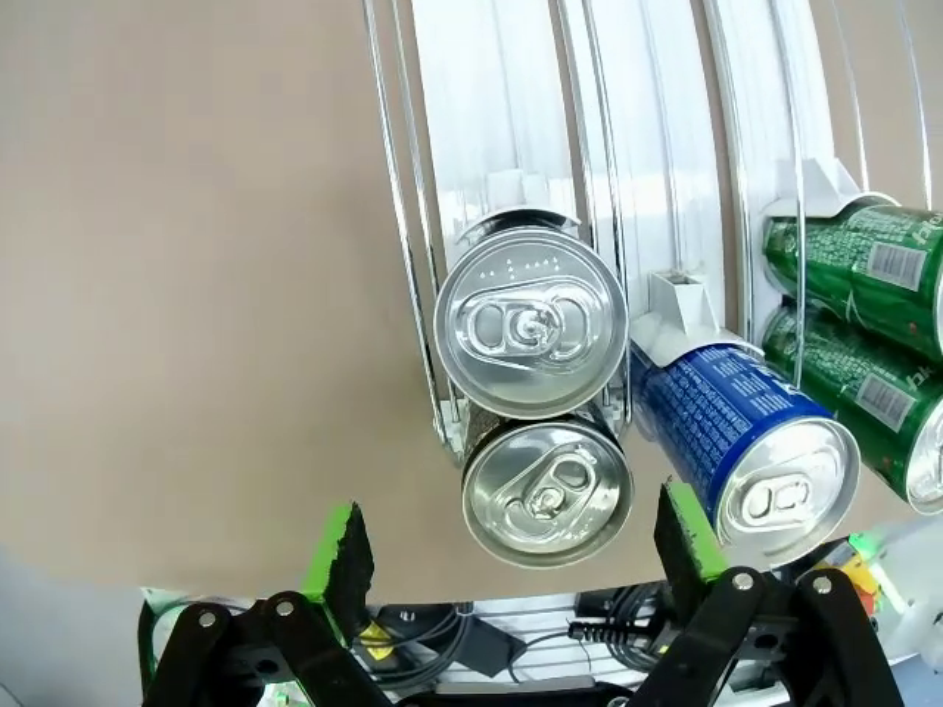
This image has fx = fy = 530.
Does the cans measure less than 2.7 inches from side to side?
A: Yes B: No
A: Yes
So which is further, the cans or the rack?
A: the rack B: the cans
A: the rack
